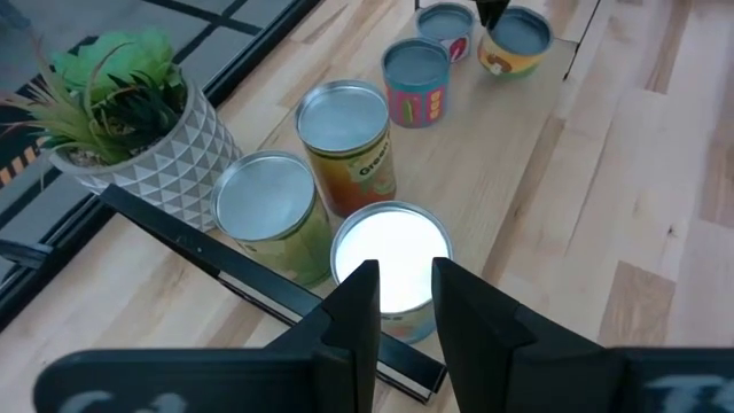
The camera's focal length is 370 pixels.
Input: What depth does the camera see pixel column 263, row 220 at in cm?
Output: 23.2 centimeters or so.
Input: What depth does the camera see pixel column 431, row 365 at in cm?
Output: 14.3 centimeters or so.
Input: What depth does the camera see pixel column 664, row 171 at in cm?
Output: 37.6 centimeters or so.
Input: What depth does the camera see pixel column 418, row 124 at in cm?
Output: 37.5 centimeters or so.
